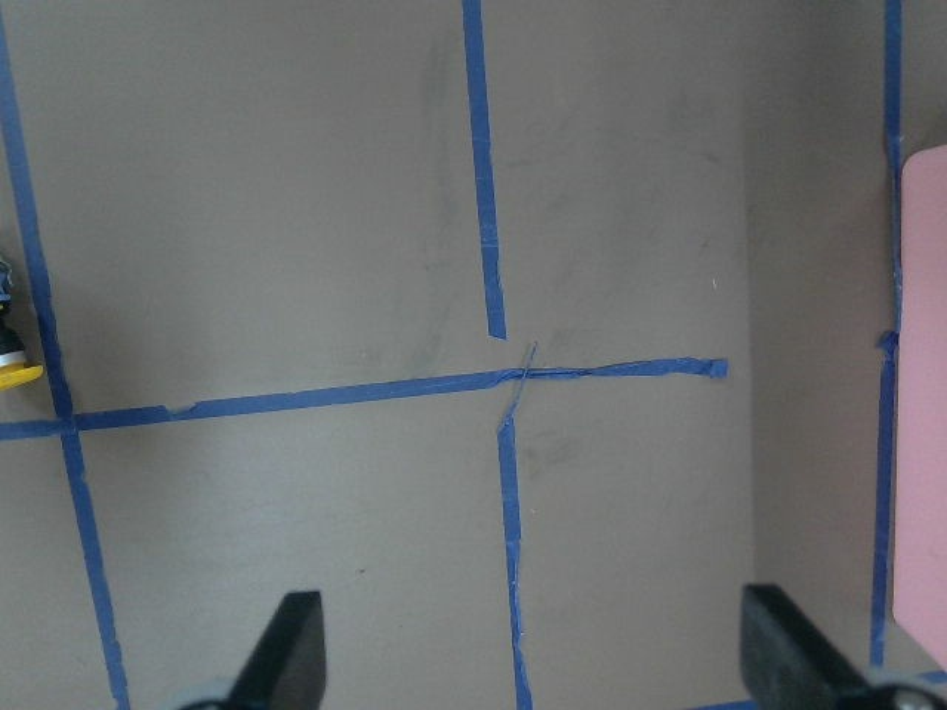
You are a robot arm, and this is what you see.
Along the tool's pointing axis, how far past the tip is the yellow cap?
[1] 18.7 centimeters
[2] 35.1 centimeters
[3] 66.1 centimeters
[1] 18.7 centimeters
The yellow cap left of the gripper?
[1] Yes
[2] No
[1] Yes
